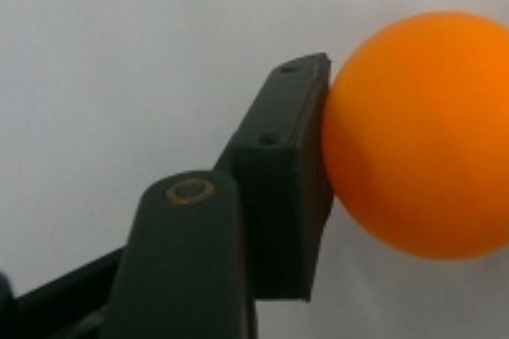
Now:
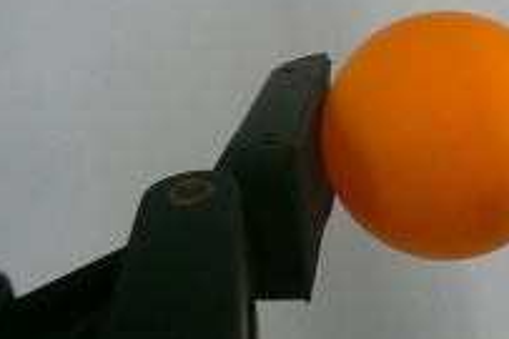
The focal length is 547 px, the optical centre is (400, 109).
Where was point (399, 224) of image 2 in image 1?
on the gripper
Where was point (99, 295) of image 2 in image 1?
on the gripper
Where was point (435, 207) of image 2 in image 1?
moved
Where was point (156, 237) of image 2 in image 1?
on the gripper
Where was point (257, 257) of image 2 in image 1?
on the gripper
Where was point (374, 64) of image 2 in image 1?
moved
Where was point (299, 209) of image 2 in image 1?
on the gripper
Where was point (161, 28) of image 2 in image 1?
out of view
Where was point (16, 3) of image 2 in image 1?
out of view
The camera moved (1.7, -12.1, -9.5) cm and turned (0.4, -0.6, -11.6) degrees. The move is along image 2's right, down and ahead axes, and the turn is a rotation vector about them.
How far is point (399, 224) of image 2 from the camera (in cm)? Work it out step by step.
Match in image 1: it moves with the camera, so can't triangulate
Depth by eye ≈ 9.0 cm
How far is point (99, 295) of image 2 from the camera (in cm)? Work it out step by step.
Match in image 1: it moves with the camera, so can't triangulate
Depth by eye ≈ 6.9 cm
